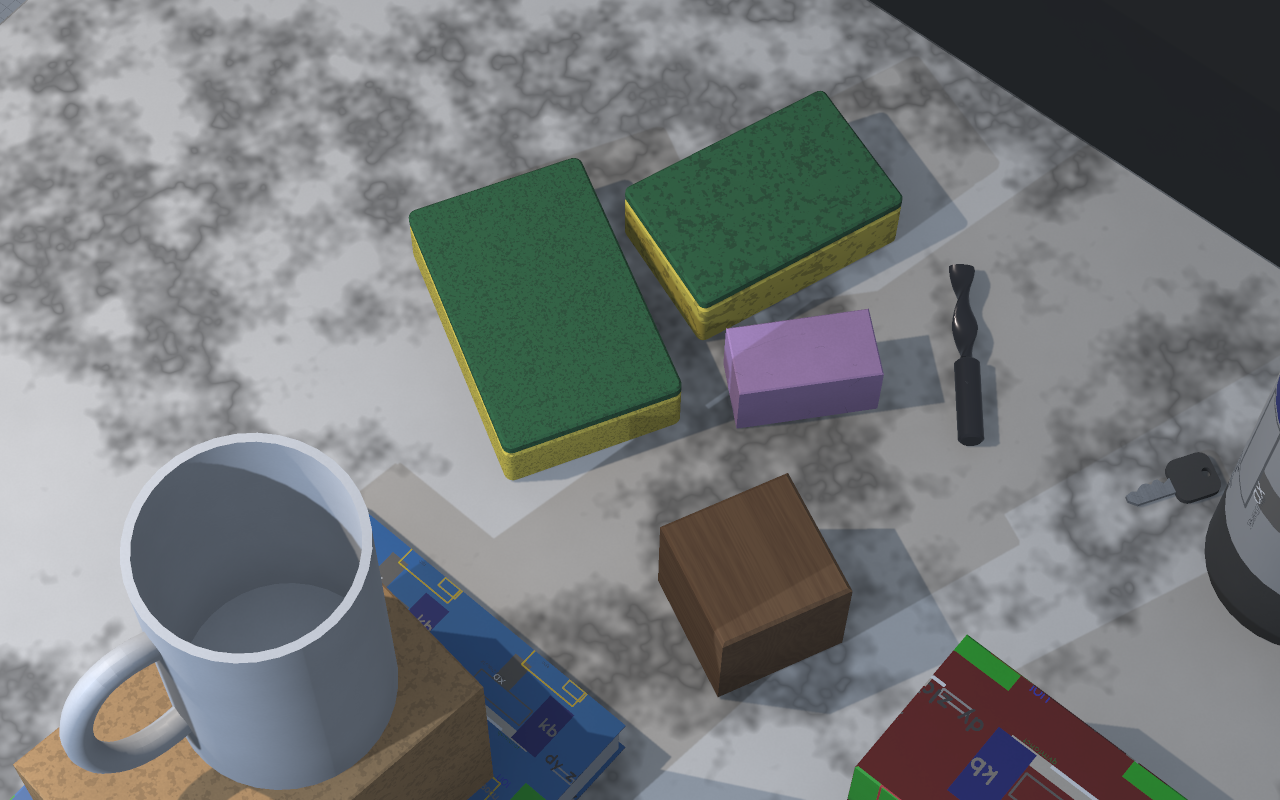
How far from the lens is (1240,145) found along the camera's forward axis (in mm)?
1587

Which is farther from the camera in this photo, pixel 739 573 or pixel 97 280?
pixel 97 280

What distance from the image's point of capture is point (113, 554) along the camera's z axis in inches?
41.40

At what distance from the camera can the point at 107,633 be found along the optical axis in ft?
3.402

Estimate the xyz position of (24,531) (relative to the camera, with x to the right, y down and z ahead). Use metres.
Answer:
(-0.236, 0.050, 1.056)

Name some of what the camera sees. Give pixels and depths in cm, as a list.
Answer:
- sponge (761,214): 108.4 cm
- key (1181,482): 106.7 cm

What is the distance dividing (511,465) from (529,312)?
61mm

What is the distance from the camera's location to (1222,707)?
1.028m

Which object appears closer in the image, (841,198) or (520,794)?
(520,794)

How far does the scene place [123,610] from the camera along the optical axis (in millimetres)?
1041

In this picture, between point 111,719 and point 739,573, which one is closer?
point 111,719

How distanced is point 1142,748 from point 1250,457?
0.394ft

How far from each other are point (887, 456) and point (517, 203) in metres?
0.177

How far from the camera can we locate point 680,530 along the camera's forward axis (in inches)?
39.42

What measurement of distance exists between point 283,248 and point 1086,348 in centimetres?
32.5

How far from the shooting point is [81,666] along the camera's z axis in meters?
1.031

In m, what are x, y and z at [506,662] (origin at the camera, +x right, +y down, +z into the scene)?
(-0.049, 0.096, 1.008)

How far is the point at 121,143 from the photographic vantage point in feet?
3.725
